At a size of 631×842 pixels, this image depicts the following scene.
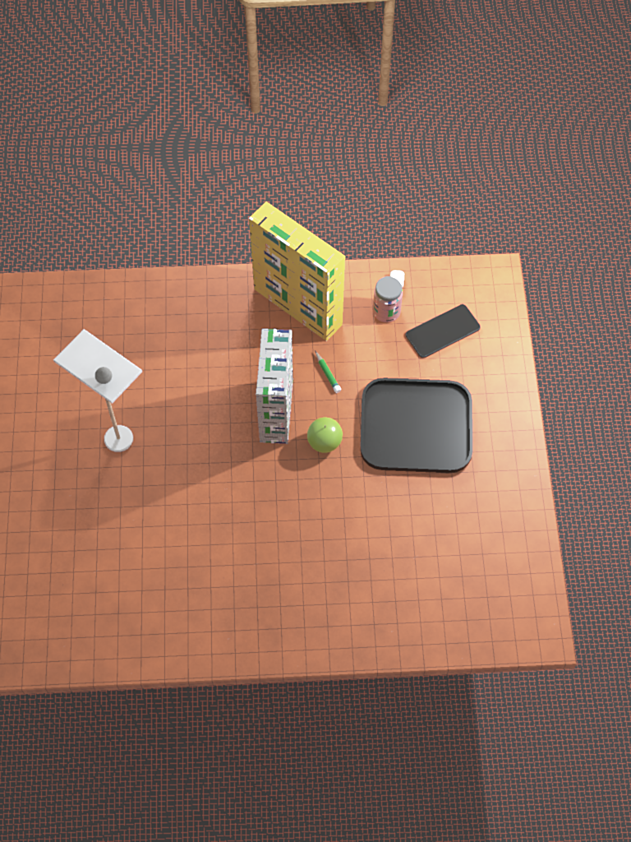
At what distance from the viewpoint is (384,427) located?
2.83 meters

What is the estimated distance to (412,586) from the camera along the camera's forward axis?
8.780ft

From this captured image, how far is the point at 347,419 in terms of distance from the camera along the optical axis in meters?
2.85

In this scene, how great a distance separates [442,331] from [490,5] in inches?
66.96

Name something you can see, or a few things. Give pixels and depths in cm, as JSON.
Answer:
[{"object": "phone", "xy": [443, 330], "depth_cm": 293.5}, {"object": "tray", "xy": [416, 425], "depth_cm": 283.6}]

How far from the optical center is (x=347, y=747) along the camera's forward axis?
3151mm

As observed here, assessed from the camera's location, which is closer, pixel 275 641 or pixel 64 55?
pixel 275 641

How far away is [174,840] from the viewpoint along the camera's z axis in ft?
10.02

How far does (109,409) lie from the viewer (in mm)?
2694

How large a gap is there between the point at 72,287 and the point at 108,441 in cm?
39.8

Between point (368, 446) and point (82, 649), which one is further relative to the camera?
point (368, 446)

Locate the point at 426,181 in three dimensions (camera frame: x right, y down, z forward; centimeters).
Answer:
(31.9, -69.2, 389.4)

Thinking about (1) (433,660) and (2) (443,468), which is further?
(2) (443,468)

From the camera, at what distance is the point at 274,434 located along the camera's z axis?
9.128 feet

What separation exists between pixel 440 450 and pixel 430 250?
1117 millimetres

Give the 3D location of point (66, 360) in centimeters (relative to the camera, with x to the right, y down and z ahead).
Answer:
(-46.9, -11.4, 254.3)

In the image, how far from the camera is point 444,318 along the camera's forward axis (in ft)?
9.68

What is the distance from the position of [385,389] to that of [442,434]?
158 millimetres
